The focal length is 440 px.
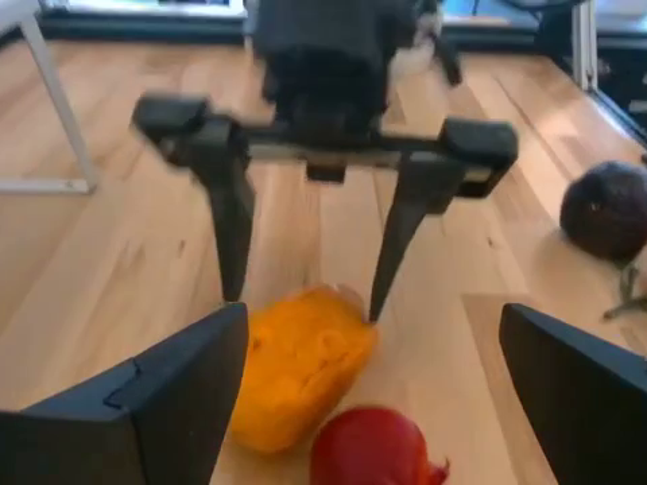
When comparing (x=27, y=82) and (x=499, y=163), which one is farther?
(x=27, y=82)

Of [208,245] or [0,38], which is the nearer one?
[208,245]

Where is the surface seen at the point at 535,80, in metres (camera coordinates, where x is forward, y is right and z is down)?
(0.542, 0.270, -0.207)

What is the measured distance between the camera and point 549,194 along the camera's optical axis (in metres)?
0.356

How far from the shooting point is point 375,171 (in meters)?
0.377

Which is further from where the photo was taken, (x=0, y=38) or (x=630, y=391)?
(x=0, y=38)

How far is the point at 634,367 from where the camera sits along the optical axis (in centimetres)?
6.9

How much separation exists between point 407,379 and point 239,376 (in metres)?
0.153

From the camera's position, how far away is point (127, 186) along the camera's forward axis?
354 millimetres

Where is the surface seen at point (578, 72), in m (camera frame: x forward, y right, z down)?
(0.533, 0.322, -0.215)

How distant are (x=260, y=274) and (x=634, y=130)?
429mm

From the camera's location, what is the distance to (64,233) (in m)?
0.311

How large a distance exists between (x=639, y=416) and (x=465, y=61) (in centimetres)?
60.8

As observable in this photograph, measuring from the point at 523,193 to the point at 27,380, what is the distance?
0.362 meters

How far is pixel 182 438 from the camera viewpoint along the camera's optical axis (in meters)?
0.071

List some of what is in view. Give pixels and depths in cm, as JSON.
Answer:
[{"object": "red fruit", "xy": [367, 445], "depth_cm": 16.4}]

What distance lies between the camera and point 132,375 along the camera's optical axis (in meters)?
0.068

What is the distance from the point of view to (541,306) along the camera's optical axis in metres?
0.267
